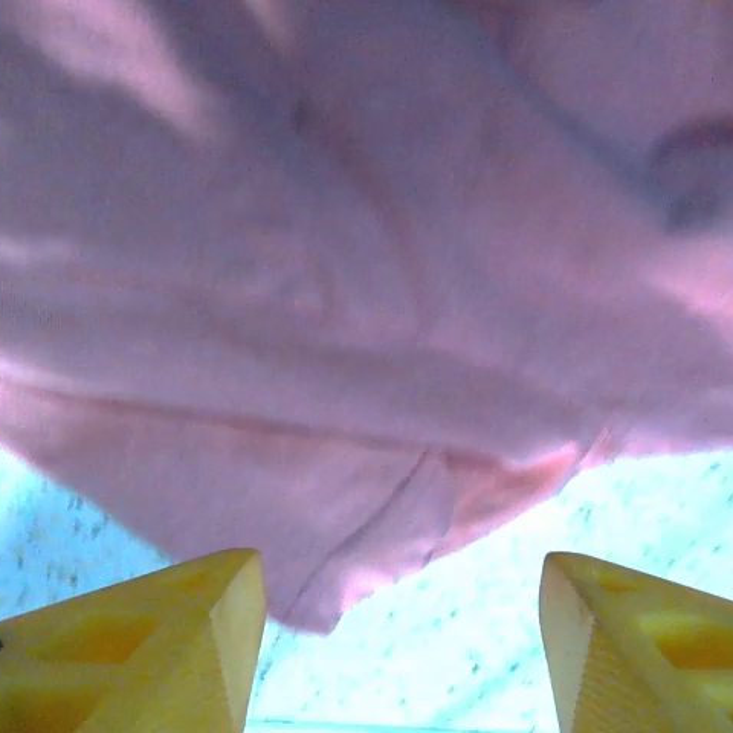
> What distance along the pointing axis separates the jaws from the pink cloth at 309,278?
9.8 cm
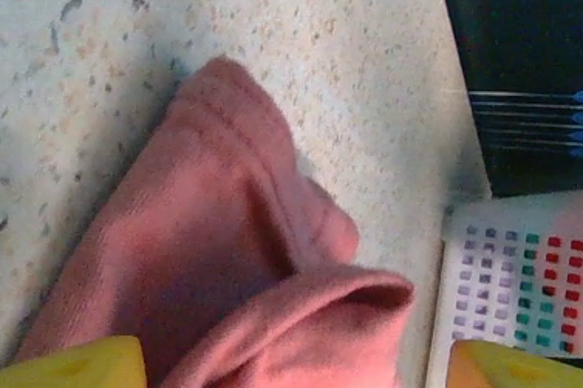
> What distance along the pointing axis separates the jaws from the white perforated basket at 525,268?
25.0 cm
